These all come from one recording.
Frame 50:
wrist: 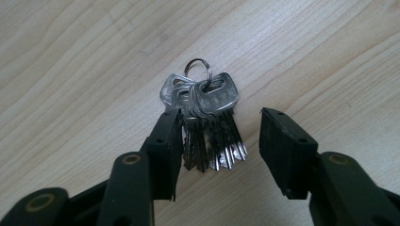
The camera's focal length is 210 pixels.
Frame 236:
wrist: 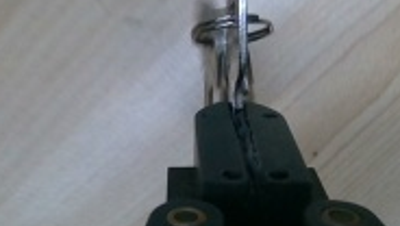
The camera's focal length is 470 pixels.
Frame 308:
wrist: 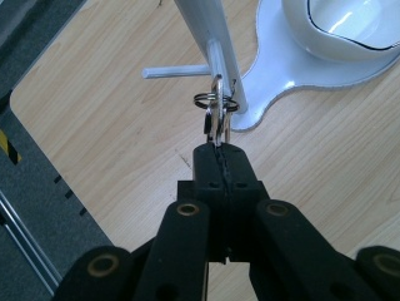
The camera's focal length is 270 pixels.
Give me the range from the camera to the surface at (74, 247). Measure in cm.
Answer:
109.1
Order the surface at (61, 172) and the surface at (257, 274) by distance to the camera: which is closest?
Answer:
surface at (257, 274)
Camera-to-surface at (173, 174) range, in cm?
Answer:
34.8
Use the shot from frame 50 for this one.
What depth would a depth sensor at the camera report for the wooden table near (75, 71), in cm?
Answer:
13.5
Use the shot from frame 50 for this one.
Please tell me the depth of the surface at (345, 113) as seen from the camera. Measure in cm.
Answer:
11.7
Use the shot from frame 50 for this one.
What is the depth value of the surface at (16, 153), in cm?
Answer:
13.9
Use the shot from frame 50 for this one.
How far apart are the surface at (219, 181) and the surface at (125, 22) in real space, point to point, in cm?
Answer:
11.7
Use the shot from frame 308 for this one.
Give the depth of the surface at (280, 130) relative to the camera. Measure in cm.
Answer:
32.3
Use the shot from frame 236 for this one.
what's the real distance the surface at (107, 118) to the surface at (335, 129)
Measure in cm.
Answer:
8.4
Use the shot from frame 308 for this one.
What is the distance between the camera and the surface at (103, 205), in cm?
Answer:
36.8
